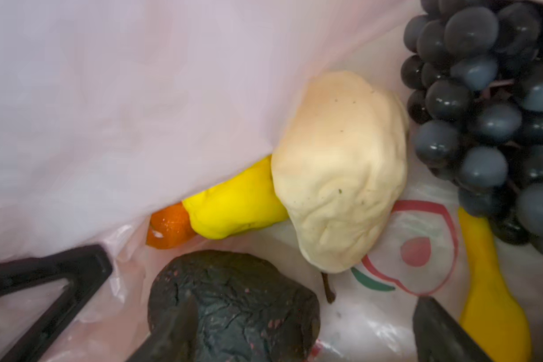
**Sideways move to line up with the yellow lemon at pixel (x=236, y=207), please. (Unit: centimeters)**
Should be 3.5 cm left.

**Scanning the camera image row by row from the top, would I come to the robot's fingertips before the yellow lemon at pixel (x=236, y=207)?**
No.

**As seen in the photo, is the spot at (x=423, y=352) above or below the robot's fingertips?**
In the photo, the spot at (x=423, y=352) is below the robot's fingertips.

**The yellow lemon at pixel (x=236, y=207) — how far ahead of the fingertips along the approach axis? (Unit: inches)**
2.1 in along the approach axis.

